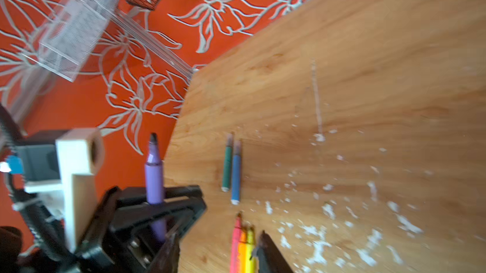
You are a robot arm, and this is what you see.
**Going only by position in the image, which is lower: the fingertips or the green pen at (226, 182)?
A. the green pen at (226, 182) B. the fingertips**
B

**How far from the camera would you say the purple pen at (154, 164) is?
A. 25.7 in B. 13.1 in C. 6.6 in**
C

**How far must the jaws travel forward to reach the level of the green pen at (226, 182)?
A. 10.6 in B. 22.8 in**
A

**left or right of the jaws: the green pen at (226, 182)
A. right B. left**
A

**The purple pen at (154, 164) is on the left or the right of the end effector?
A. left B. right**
A

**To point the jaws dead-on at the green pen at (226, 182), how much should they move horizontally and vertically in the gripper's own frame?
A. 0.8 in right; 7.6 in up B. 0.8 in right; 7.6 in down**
B

